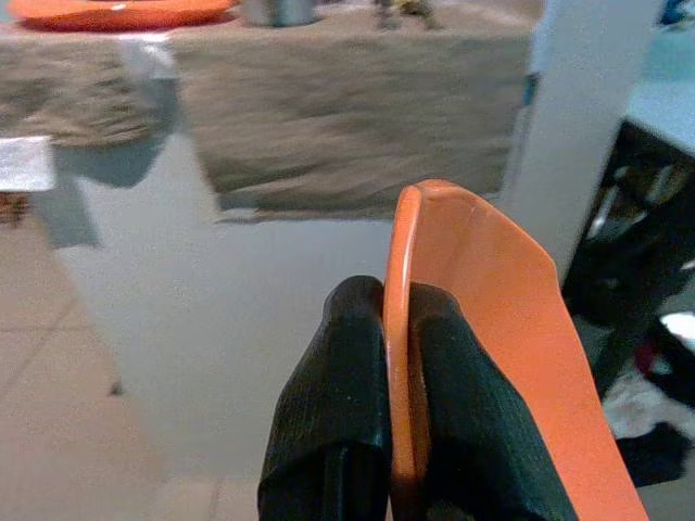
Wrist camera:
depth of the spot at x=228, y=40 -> Maybe 15.6 in.
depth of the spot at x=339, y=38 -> Maybe 15.7 in.
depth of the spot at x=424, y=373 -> Maybe 2.6 in.
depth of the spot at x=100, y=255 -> Maybe 21.8 in.
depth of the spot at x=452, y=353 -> Maybe 2.6 in.
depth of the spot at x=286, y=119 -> Maybe 17.2 in.
